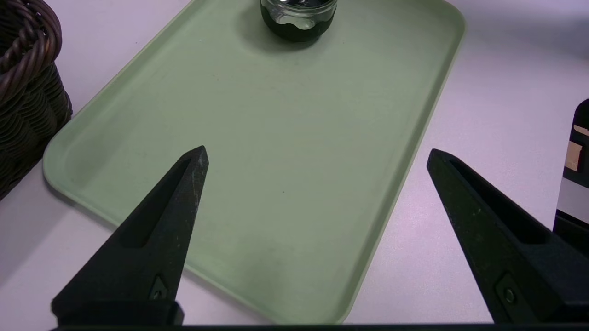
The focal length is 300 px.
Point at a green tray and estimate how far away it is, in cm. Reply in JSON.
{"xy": [276, 184], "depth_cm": 25.2}
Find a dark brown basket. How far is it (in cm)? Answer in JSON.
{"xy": [27, 92], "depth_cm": 17.6}
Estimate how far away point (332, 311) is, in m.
0.220
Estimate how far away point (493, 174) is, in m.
0.280
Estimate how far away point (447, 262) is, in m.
0.244
